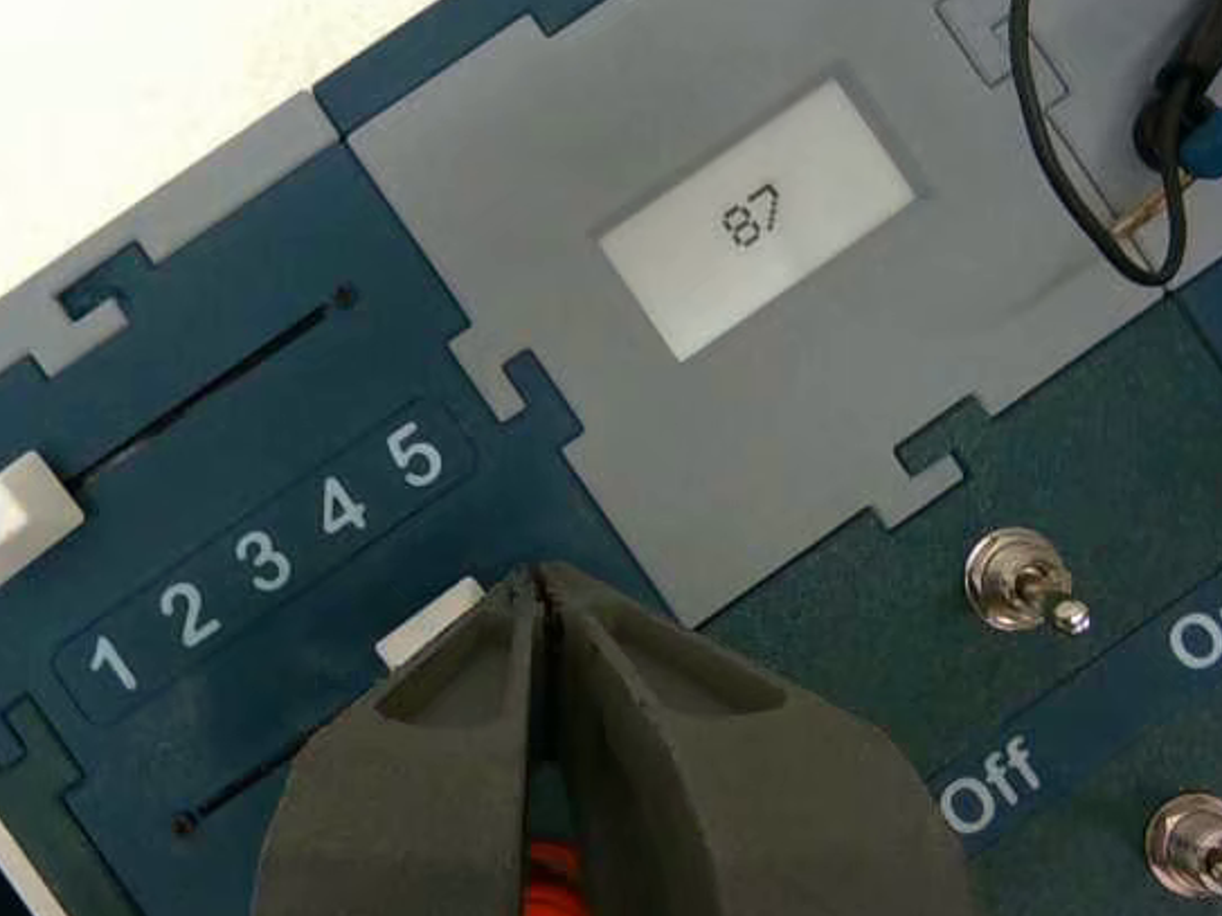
* **the small display at pixel <746, 228> width (real) (centimetres):** 2.4
* **longest extent of the small display at pixel <746, 228> (centimetres):** 4.8
* **the small display at pixel <746, 228> depth (from camera) (centimetres):** 16.1
